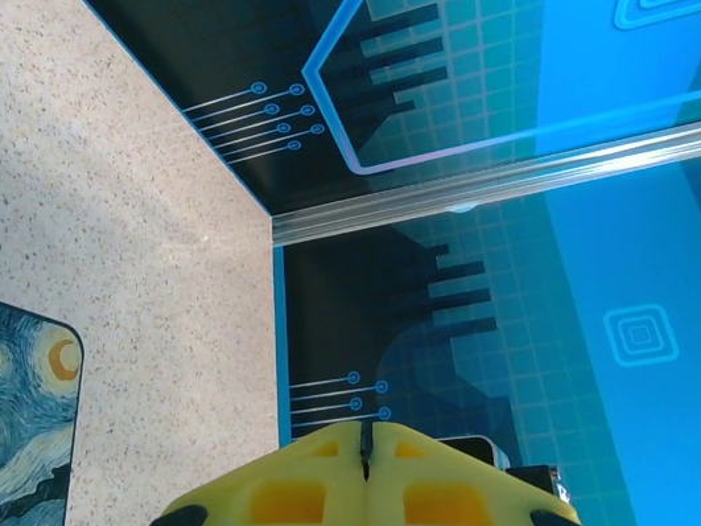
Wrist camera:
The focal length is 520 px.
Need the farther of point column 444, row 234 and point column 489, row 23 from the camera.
Point column 444, row 234.

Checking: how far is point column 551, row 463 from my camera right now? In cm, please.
63 cm.

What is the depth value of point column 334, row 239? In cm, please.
83 cm.

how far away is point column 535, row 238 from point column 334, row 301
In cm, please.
31 cm.

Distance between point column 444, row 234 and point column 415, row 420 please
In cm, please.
28 cm.

